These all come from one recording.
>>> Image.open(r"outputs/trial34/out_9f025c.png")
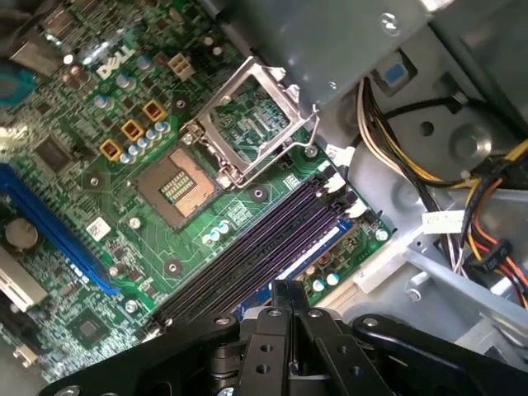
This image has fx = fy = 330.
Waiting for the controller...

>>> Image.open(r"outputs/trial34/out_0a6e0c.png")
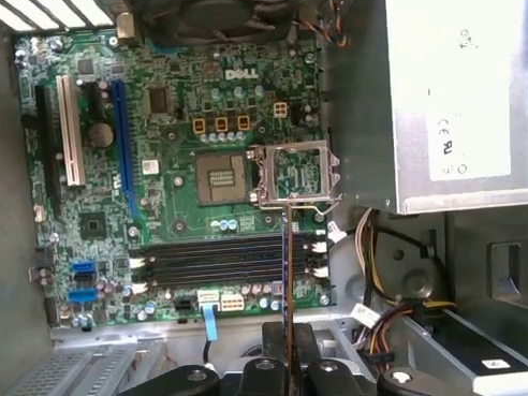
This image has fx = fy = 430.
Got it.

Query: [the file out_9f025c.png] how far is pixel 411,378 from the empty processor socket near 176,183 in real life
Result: 6.5 inches.
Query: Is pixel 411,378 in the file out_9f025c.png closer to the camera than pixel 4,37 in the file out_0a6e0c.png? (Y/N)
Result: Y.
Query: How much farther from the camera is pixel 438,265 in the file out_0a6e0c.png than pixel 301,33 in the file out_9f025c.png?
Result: 9.7 inches.
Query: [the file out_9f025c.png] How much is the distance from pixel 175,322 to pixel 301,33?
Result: 7.3 inches.
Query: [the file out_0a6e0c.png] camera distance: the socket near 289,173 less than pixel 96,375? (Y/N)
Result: N.
